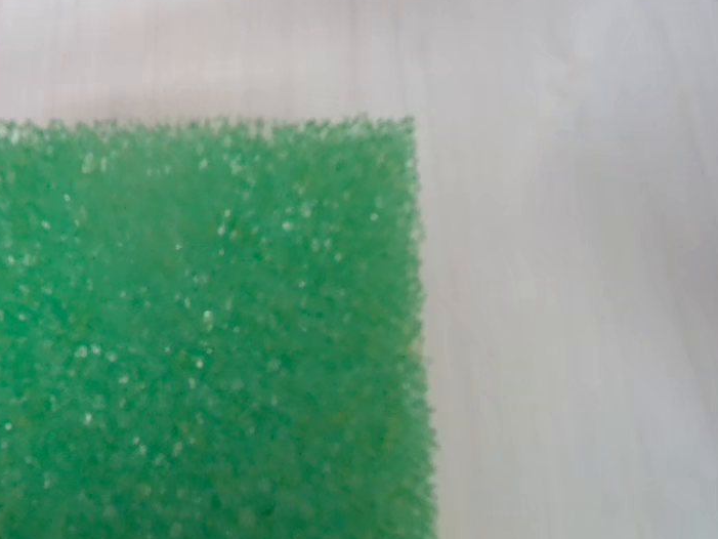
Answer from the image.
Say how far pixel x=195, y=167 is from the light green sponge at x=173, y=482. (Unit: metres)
0.040 m

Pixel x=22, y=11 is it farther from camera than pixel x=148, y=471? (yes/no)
yes

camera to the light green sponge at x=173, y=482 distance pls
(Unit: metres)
0.079 m

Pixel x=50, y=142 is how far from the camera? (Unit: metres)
0.090 m

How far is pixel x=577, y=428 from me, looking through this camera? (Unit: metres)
0.142 m

